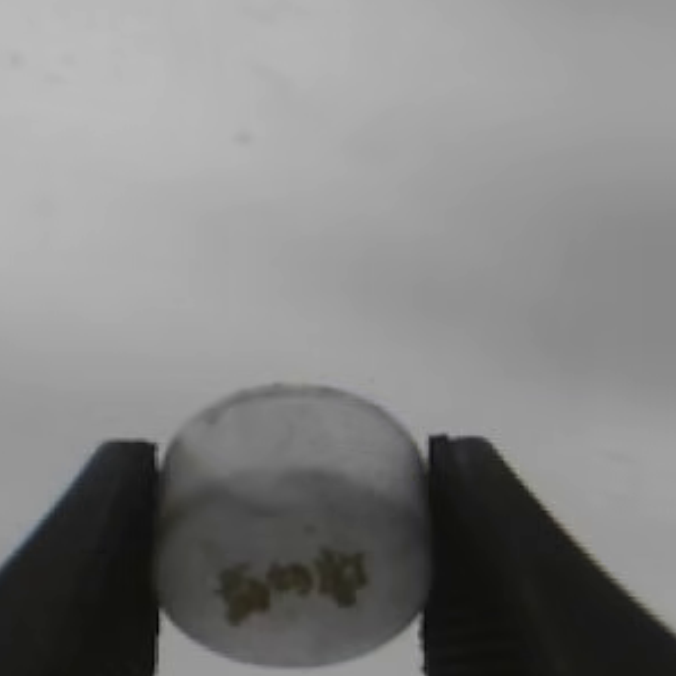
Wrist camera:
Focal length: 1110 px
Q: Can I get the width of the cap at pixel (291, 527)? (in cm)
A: About 2.7 centimeters.
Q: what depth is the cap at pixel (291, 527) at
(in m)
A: About 0.107 meters.
